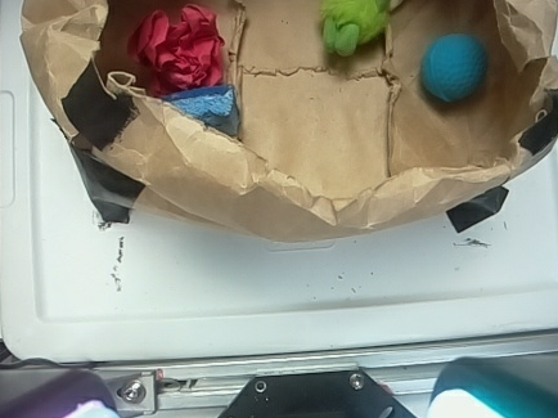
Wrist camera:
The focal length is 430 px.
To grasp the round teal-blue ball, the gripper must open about 0.040 metres.
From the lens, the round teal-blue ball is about 0.256 metres away.
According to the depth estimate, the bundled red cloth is 0.253 metres from the camera.
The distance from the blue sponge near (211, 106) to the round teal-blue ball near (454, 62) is 0.152 metres.
